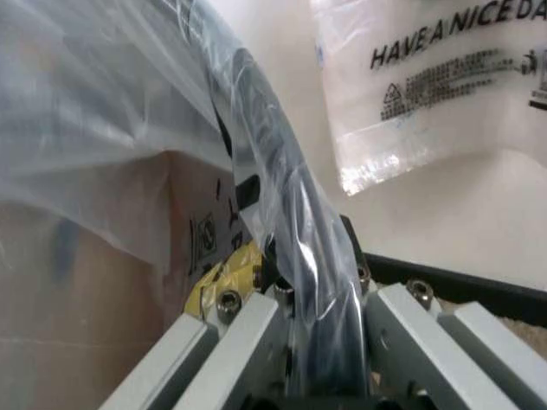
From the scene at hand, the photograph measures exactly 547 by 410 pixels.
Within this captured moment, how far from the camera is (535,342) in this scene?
0.38m

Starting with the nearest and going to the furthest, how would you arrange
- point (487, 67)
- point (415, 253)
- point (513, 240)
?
point (487, 67)
point (513, 240)
point (415, 253)

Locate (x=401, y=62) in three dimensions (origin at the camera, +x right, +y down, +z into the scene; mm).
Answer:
(139, -116, 307)

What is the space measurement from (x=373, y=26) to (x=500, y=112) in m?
0.16

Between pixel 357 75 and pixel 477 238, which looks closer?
pixel 357 75

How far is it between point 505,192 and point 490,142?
5.9cm

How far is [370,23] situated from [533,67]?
0.495 feet

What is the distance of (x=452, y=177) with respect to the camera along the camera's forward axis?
0.37 metres

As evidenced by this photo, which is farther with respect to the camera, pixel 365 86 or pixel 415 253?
pixel 415 253

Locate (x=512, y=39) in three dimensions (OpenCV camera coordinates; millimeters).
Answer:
(229, -119, 270)

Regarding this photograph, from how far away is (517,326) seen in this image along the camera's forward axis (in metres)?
0.40

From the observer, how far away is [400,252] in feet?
1.59

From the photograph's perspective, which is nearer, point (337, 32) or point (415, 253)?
point (337, 32)

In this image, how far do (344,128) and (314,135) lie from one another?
138 mm

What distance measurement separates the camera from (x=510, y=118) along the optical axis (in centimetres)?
29.9

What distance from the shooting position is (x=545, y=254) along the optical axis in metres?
0.35

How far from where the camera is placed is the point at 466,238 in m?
0.40

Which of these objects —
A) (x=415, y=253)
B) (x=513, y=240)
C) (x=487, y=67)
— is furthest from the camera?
(x=415, y=253)

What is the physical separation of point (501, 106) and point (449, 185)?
9.9cm

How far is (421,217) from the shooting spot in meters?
0.43

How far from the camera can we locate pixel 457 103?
320 mm

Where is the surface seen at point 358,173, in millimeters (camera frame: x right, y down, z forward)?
(109, -30, 361)

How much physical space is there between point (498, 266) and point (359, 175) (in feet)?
0.74
